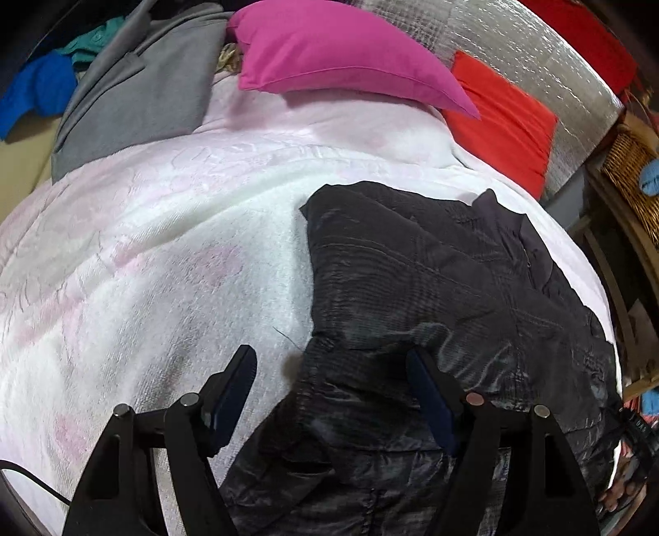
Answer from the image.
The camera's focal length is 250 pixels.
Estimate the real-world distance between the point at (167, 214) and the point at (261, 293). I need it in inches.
4.3
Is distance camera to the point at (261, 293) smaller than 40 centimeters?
Yes
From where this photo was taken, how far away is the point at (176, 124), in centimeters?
25.0
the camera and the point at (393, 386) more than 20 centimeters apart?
No
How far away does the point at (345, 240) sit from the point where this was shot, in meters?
0.150
